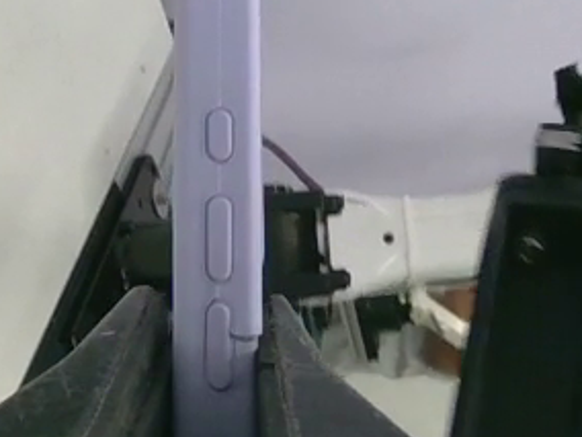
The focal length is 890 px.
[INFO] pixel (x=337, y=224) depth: 54.1 cm
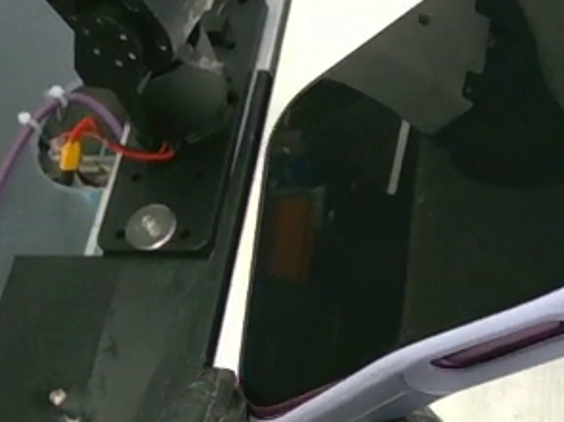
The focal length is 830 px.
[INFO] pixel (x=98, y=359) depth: 44.2 cm
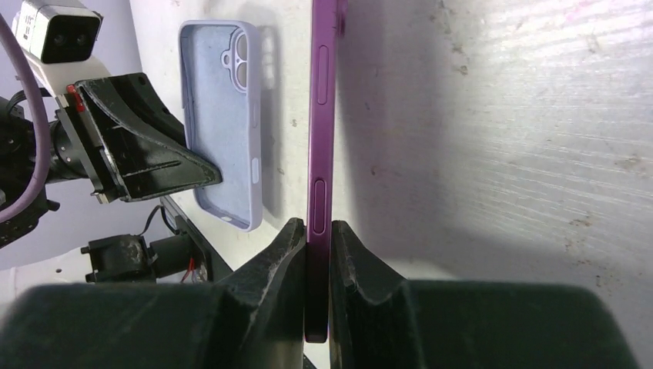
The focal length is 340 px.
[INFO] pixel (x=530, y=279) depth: 11.2 cm
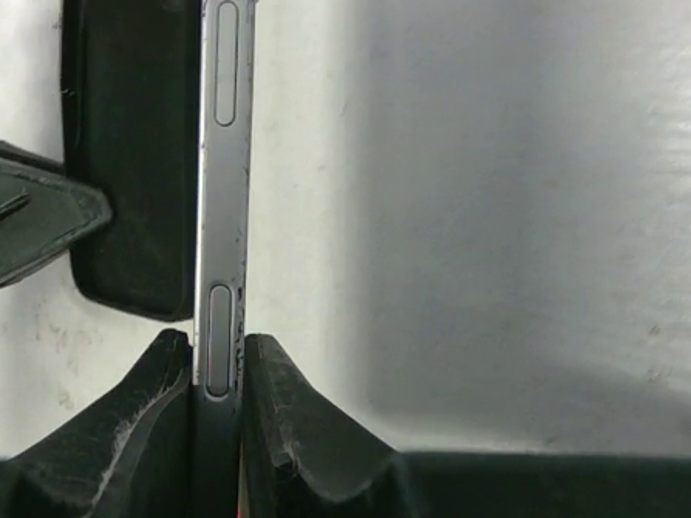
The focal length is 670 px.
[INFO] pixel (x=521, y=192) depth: 15.3 cm
